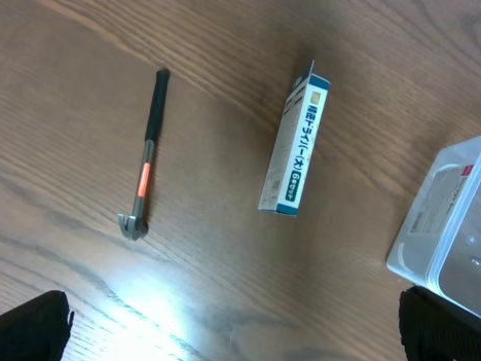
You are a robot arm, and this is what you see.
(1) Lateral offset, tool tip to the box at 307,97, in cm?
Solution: 6.7 cm right, approximately.
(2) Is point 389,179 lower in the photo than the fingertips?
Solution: Nope.
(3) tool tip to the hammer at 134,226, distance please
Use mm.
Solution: That's about 235 mm.
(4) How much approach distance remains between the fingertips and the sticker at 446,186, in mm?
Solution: Still 240 mm.
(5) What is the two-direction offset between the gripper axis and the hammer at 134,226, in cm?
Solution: The alignment correction needed for the hammer at 134,226 in gripper coordinates is 9.4 cm left and 9.9 cm down.
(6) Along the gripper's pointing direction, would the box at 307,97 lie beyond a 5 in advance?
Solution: Yep
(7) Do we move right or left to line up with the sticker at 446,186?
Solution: Right, that's it.
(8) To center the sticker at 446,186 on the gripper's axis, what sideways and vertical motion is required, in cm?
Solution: The gripper should go 22.0 cm right and 8.1 cm down.
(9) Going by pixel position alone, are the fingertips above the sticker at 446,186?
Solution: Nope.
